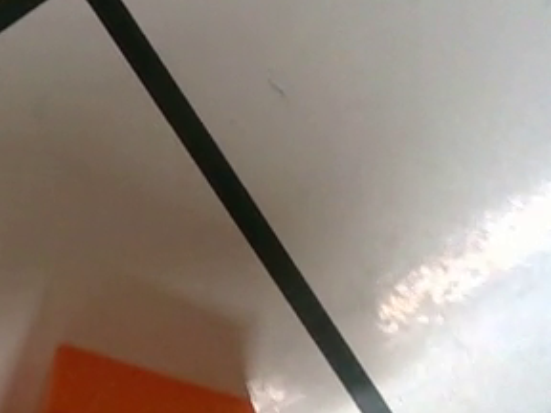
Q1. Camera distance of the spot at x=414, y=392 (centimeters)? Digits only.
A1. 12

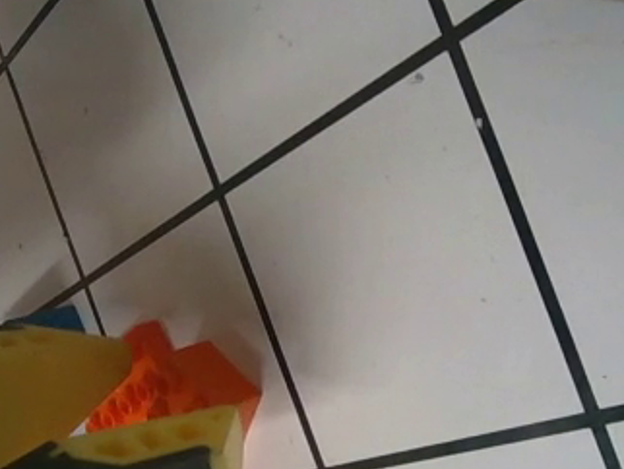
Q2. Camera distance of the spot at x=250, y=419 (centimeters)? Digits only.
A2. 27

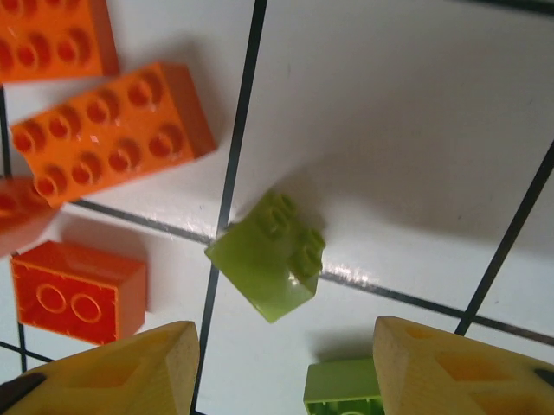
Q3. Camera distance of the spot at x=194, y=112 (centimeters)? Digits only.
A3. 11

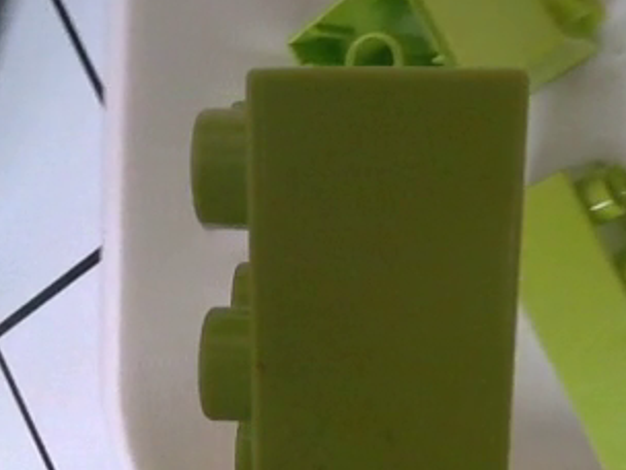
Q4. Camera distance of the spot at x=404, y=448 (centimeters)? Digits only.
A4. 6

